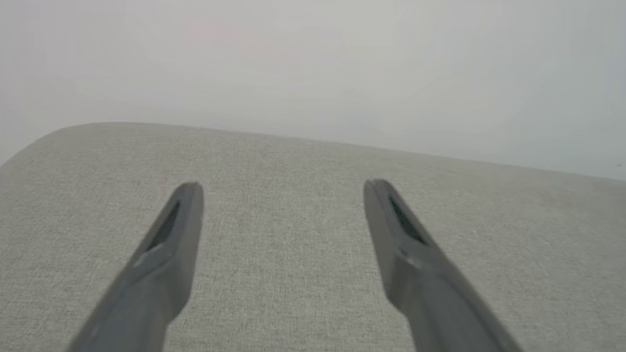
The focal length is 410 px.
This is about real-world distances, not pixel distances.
1. Please compute the straight-line distance between the spot at [284, 255] and the spot at [260, 6].
about 39.0 centimetres
2. Which object has the greater depth, the spot at [396, 144] or the spot at [284, 255]?
the spot at [396, 144]
3. Which one is closer to the lens, the spot at [307, 119] or the spot at [558, 300], in this image?
the spot at [558, 300]
4. how far away is the spot at [260, 6] from the camera in this shot
about 55.4 centimetres
5. I'm checking: the spot at [455, 63] further than 100 centimetres from the camera? Reply YES or NO.
NO
